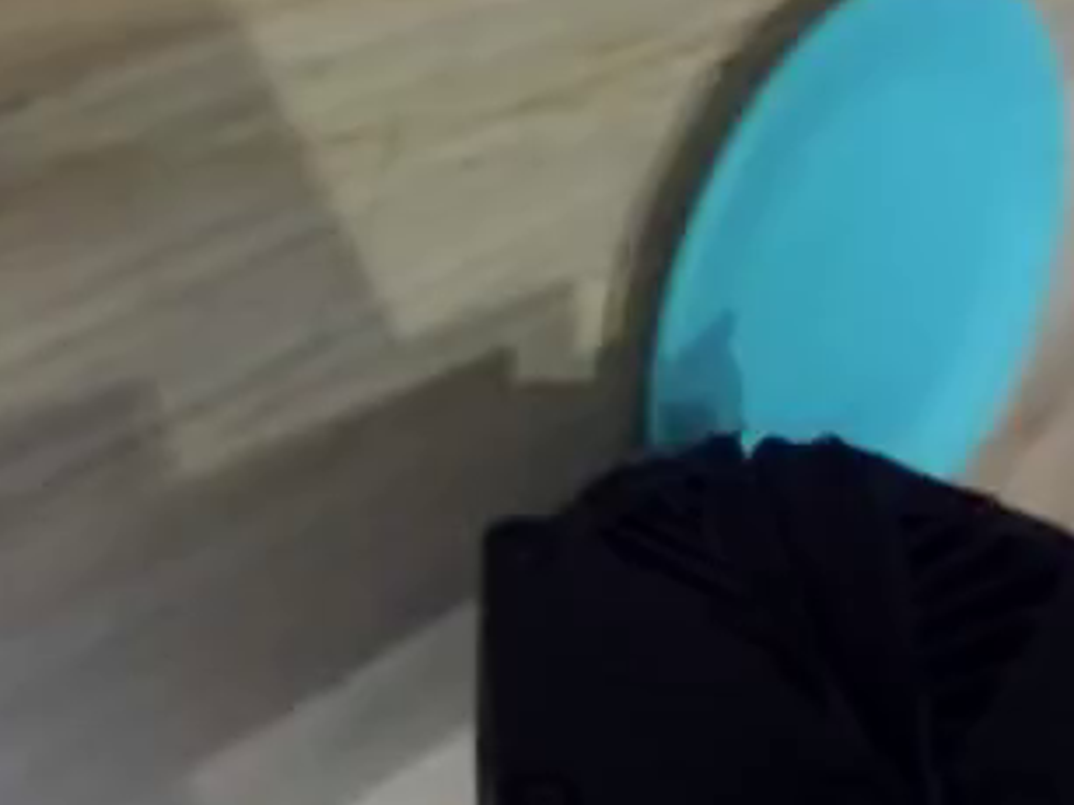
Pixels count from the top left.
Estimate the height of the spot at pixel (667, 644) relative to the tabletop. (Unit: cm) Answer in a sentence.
Measured up from the tabletop, the spot at pixel (667, 644) is at 6.0 centimeters.

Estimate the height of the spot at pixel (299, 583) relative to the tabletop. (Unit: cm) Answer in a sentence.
The spot at pixel (299, 583) is 0.0 centimeters above the tabletop.

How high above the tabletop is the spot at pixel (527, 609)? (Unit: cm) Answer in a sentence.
Relative to the tabletop, the height of the spot at pixel (527, 609) is 4.8 centimeters.

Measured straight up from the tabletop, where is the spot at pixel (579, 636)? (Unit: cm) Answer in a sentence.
Measured up from the tabletop, the spot at pixel (579, 636) is at 5.4 centimeters.

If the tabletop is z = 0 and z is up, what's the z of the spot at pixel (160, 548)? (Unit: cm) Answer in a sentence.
Relative to the tabletop, the height of the spot at pixel (160, 548) is 0.0 centimeters.

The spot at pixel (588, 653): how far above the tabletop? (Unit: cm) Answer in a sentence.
Measured up from the tabletop, the spot at pixel (588, 653) is at 5.7 centimeters.

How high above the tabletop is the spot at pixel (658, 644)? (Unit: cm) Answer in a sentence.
The spot at pixel (658, 644) is 6.0 centimeters above the tabletop.

